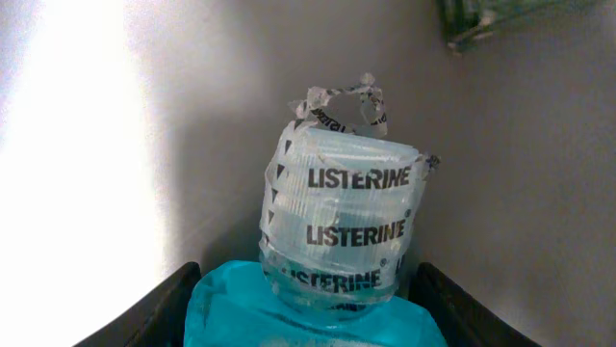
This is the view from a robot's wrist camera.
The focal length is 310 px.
> What's the range from the camera to the spot at pixel (93, 146)? Answer in metres.
~0.096 meters
> In this picture, how far from the camera is the spot at pixel (479, 242)? Answer in metres.
~0.094 meters
> Work out how far the spot at pixel (89, 105) is from the camera's viewpoint. Answer in metres.
~0.094 meters
